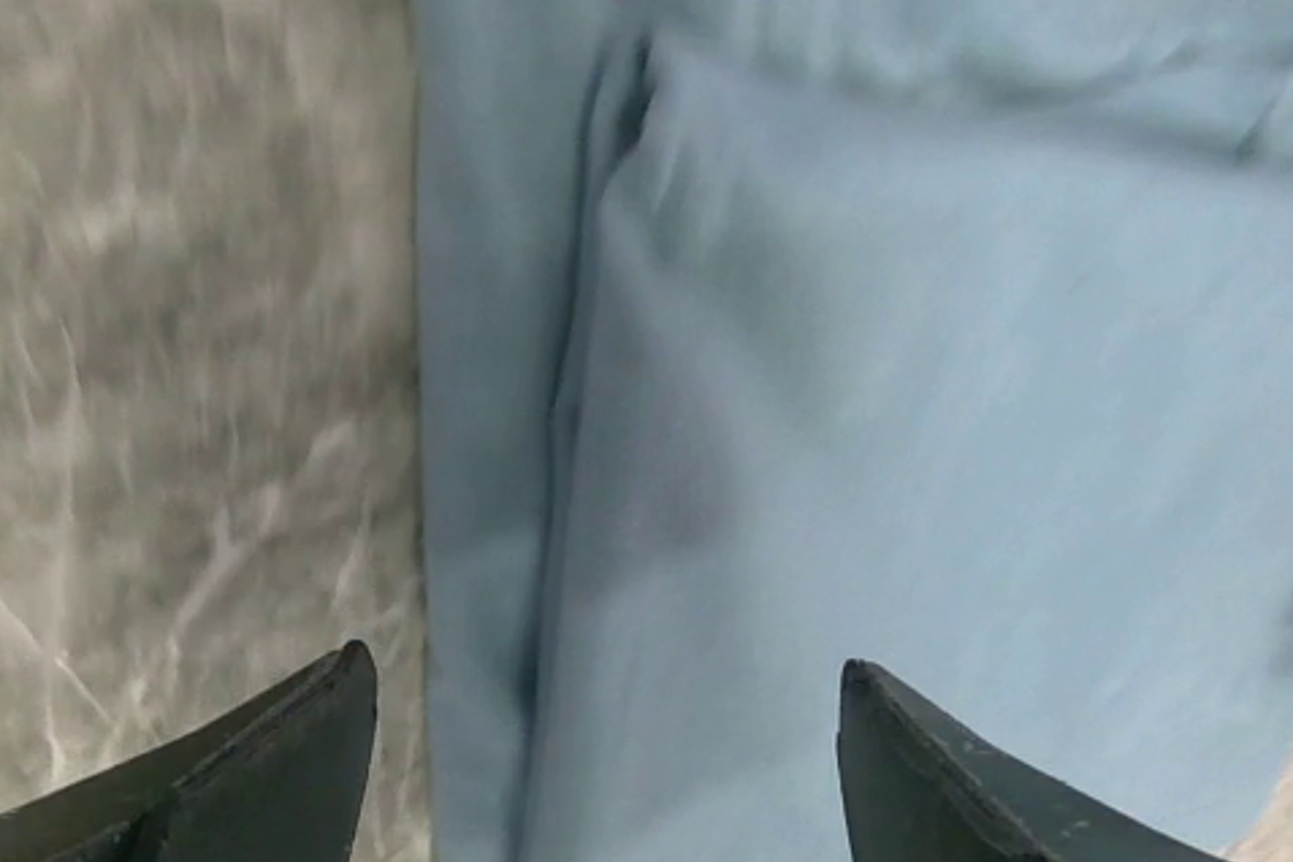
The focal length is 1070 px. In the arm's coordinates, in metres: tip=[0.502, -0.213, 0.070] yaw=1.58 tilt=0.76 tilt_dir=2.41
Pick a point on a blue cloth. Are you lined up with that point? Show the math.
Blue cloth: pixel (917, 269)
Going straight down, the gripper lands at: (458, 568)
Gap right in the picture ≈ 0.079 m
Gap up in the picture ≈ 0.051 m
Picture right, in the arm's axes = (cos(yaw), sin(yaw)) = (cos(1.58), sin(1.58)) = (-0.009, 1.000)
Picture up, in the arm's axes = (-sin(yaw), cos(yaw)) = (-1.000, -0.009)
Move = gap right × picture right + gap up × picture up = 0.079 × (-0.009, 1.000) + 0.051 × (-1.000, -0.009) = (-0.052, 0.079) m
Target = tip + move = (0.502, -0.213) + (-0.052, 0.079) = (0.450, -0.134) m
Distance to move = √((-0.052)² + 0.079²) = 0.095 m
Lined up (within 0.02 m)? 0.095 ≥ 0.02, so no
